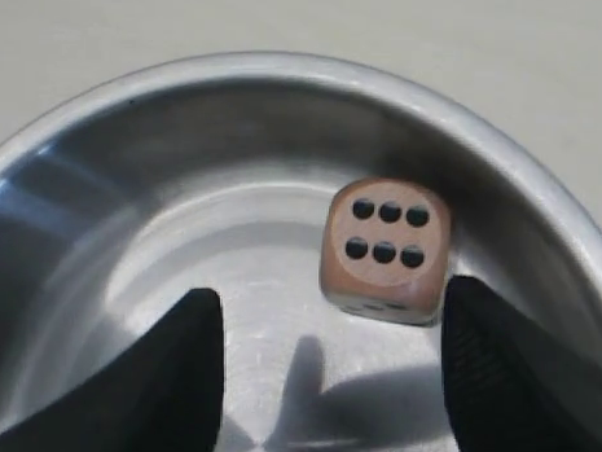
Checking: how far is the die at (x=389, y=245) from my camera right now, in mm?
144 mm
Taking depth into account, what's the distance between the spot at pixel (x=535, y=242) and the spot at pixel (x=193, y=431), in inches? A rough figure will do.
3 in
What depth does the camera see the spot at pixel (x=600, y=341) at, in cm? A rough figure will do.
12 cm
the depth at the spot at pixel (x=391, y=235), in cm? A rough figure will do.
15 cm
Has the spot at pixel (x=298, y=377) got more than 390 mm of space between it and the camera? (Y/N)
N
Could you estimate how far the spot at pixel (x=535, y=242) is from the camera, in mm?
132 mm
